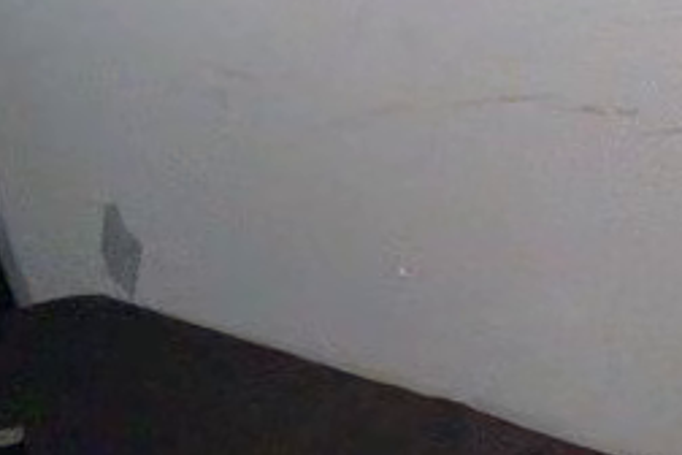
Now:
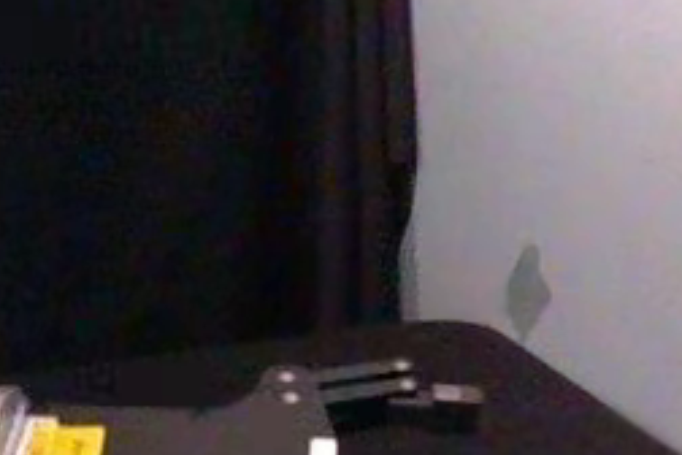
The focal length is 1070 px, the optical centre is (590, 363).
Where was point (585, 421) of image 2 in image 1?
[194, 349]
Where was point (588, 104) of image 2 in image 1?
[114, 50]
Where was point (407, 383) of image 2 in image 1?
out of view
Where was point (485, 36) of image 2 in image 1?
[5, 9]
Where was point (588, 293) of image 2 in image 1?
[170, 232]
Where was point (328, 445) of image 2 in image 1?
out of view
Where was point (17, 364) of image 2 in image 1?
out of view
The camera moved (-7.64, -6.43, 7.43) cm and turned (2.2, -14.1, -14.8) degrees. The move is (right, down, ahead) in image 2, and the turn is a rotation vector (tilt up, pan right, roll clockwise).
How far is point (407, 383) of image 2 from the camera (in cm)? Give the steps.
In image 1: out of view, so can't triangulate
Depth by eye: about 37.9 cm
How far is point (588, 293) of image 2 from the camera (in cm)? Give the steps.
In image 1: (170, 232)
Lens distortion: small
Corrected for the turn = (170, 232) rotated by (-2.2, 14.1, 14.8) degrees = (489, 216)
Parallax in x = 489 - 588 = -99 px
Pixels from centre = 489 - 590 = -101 px
Depth = (focal length * move right - pixels from centre * move ahead) / parallax = (1070 * (-7.64) - (-101) * 7.43) / (-99) = (-8174.8 - (-750.43)) / (-99) = -7424.37 / (-99) = 75.0 cm
